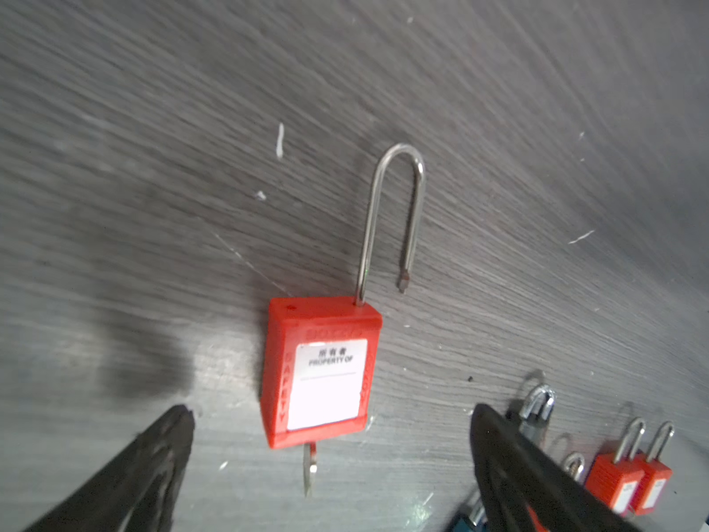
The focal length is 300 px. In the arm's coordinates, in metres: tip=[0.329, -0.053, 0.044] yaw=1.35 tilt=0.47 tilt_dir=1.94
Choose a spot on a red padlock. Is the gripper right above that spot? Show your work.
Red padlock: at (321, 373)
Going straight down, the gripper lands at: (313, 404)
Error right in the picture ≈ 0.003 m
Error up in the picture ≈ 0.011 m
Picture right, in the arm's axes = (cos(yaw), sin(yaw)) = (cos(1.35), sin(1.35)) = (0.219, 0.976)
Picture up, in the arm's axes = (-sin(yaw), cos(yaw)) = (-0.976, 0.219)
Move = error right · picture right + error up · picture up = 0.003 · (0.219, 0.976) + 0.011 · (-0.976, 0.219) = (-0.010, 0.005) m
Goal = tip + move = (0.329, -0.053) + (-0.010, 0.005) = (0.319, -0.048) m
Length of the move = √((-0.010)² + 0.005²) = 0.011 m
Lined up (within 0.02 m)? 0.011 < 0.02, so yes
